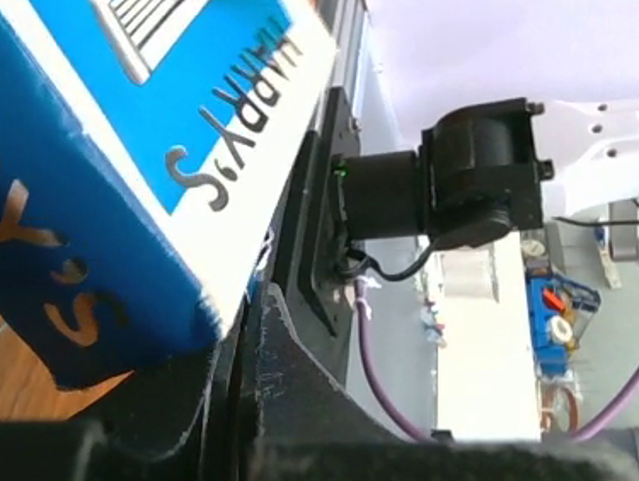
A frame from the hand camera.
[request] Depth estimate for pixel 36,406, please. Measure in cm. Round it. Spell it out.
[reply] Nineteen centimetres.
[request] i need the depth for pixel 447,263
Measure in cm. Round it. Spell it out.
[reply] Ninety-five centimetres.
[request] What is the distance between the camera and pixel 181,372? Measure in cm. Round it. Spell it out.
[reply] Nine centimetres.
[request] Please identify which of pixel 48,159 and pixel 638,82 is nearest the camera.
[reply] Pixel 48,159.
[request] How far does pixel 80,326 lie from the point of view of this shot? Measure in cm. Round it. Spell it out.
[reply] Ten centimetres.
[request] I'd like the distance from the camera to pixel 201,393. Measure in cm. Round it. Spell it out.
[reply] Nine centimetres.
